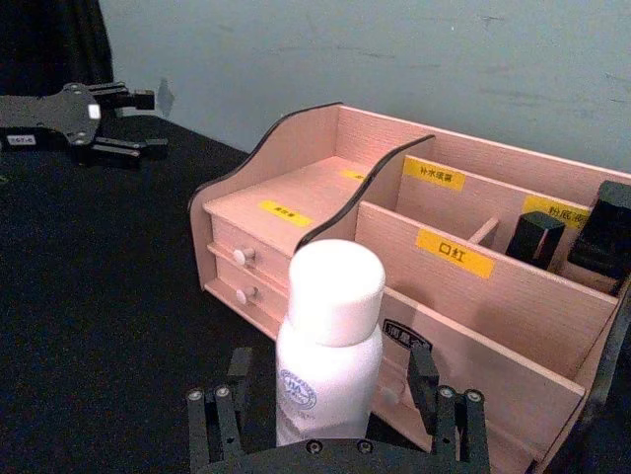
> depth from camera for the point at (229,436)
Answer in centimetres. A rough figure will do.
roughly 12 centimetres
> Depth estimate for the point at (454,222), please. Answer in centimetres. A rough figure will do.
roughly 30 centimetres
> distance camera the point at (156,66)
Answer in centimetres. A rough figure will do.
roughly 76 centimetres
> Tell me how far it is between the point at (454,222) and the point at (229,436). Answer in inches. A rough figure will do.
roughly 9 inches
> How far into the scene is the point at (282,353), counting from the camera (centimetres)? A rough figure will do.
roughly 15 centimetres
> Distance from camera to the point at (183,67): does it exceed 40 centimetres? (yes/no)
yes
